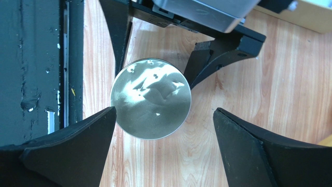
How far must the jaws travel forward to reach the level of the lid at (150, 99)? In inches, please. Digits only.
0.7
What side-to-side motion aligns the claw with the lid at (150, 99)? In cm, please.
left 1.2
